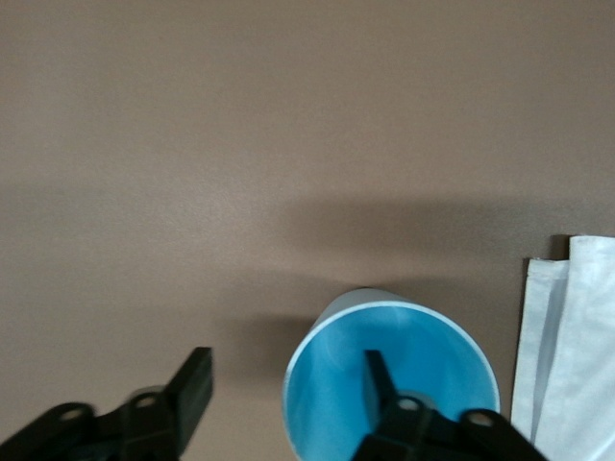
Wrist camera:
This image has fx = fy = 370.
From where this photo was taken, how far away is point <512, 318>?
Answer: 8.2 inches.
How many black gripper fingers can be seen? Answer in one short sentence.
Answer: Two black gripper fingers can be seen.
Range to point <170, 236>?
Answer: 8.7 inches.
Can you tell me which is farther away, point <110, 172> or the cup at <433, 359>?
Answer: Point <110, 172>.
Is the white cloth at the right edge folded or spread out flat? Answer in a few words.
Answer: It is folded.
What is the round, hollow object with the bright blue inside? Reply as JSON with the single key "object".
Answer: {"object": "cup"}
